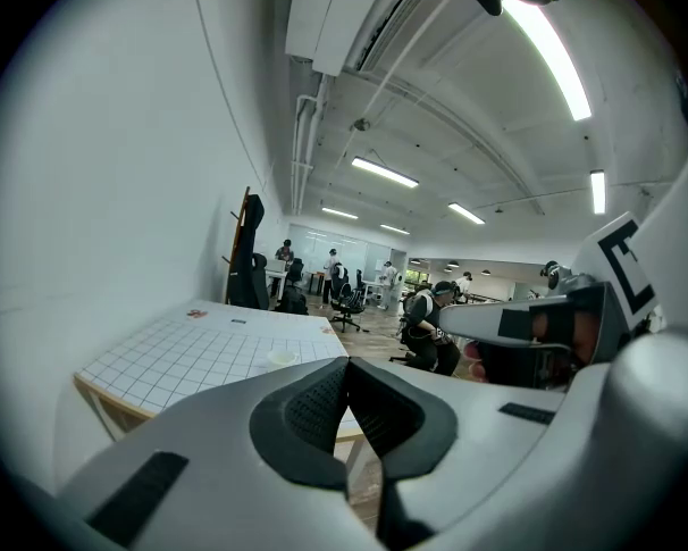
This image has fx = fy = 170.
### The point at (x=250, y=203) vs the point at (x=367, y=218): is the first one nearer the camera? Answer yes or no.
yes

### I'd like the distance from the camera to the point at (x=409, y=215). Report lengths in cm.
579 cm

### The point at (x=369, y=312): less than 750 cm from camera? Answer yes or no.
yes

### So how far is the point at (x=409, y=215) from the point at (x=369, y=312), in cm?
381 cm

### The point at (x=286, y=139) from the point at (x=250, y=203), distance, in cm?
238 cm

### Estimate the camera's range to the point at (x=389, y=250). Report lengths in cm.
578 cm

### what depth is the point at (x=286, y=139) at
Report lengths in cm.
264 cm

